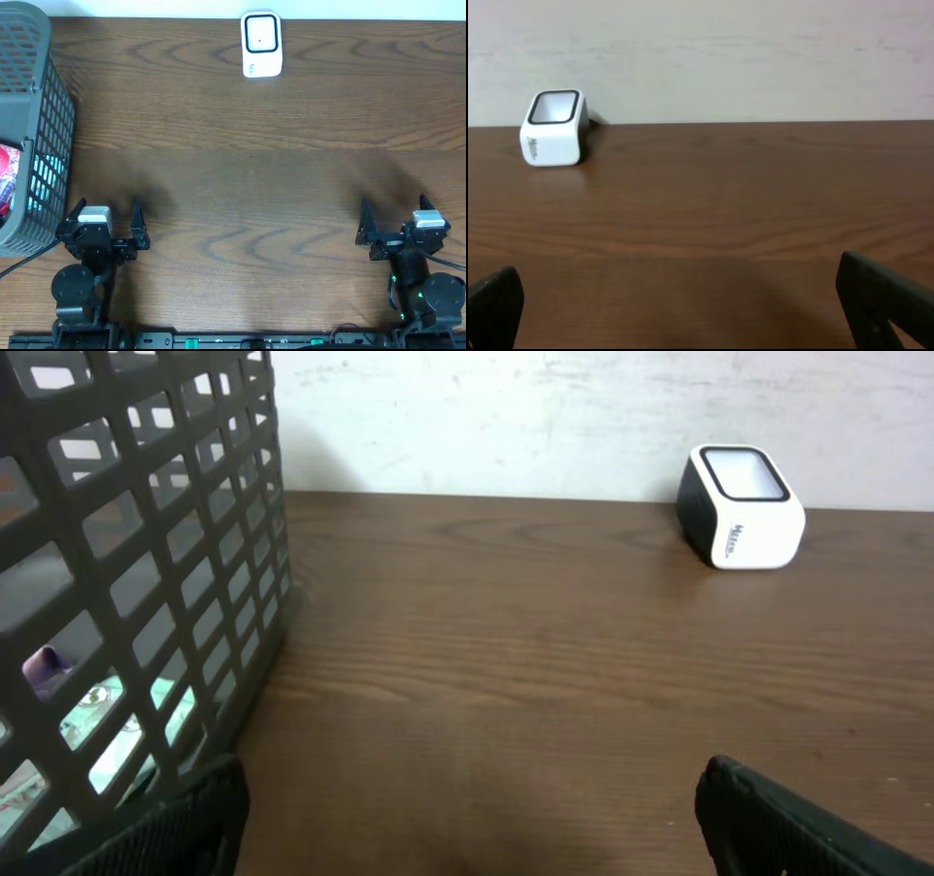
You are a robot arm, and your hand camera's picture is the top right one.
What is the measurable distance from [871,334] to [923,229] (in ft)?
1.103

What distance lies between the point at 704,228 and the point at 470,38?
530mm

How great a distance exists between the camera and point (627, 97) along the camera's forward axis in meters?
0.573

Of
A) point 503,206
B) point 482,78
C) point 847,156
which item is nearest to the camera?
point 503,206

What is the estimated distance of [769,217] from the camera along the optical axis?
37.3cm

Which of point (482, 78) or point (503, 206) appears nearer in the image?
point (503, 206)

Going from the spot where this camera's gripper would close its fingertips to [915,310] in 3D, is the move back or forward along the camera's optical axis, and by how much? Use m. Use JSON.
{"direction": "back", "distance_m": 0.025}

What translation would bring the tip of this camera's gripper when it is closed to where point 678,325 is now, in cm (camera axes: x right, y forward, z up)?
(-0.9, 16.1, -8.9)

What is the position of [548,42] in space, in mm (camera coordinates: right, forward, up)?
(-265, 519, 229)

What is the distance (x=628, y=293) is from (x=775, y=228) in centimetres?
17.2

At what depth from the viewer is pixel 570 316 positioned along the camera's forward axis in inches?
10.10

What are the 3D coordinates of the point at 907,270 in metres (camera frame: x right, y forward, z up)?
(0.192, 0.313, -0.089)

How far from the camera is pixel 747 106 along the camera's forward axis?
58.8 centimetres

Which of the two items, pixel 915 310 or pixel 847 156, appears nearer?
pixel 915 310

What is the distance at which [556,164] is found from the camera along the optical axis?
46.1 centimetres

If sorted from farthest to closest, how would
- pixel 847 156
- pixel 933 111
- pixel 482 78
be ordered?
1. pixel 933 111
2. pixel 482 78
3. pixel 847 156

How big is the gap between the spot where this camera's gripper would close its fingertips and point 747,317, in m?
0.195

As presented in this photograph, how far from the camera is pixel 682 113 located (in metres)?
0.592

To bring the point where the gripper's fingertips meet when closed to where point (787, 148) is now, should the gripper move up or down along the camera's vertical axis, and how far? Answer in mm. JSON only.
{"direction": "up", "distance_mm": 75}

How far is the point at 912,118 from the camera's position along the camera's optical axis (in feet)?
1.990

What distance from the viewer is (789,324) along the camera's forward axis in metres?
0.260

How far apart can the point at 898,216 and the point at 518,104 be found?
2.084 feet

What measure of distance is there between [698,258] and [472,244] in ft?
0.818

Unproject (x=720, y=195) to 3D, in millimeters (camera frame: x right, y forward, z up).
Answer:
(24, 409, -27)

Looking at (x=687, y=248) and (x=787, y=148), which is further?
(x=787, y=148)

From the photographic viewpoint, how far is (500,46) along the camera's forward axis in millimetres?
520

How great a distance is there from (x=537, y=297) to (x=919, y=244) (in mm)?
377
